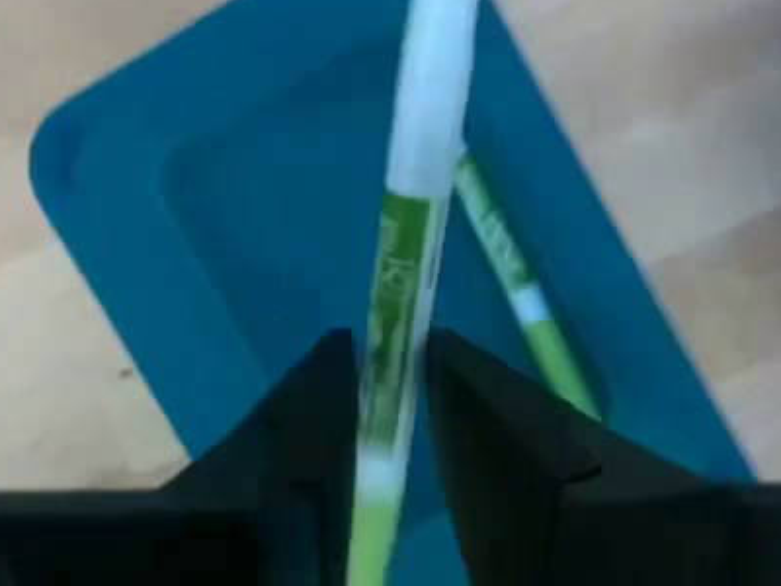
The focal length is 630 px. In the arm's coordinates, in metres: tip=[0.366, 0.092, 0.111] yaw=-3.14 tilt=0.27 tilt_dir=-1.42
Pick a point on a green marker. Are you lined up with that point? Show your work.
Green marker: at (409, 217)
Spot straight below the gripper: (383, 351)
Error right in the image ≈ 0.003 m
Error up in the image ≈ 0.023 m
Image right, in the arm's axes = (cos(yaw), sin(yaw)) = (cos(-3.14), sin(-3.14)) = (-1.000, -0.002)
Image up, in the arm's axes = (-sin(yaw), cos(yaw)) = (0.002, -1.000)
Move = error right × image right + error up × image up = 0.003 × (-1.000, -0.002) + 0.023 × (0.002, -1.000) = (-0.003, -0.023) m
Target = tip + move = (0.366, 0.092) + (-0.003, -0.023) = (0.363, 0.069) m
Distance to move = √((-0.003)² + (-0.023)²) = 0.023 m
Lined up (within 0.02 m)? 0.023 ≥ 0.02, so no
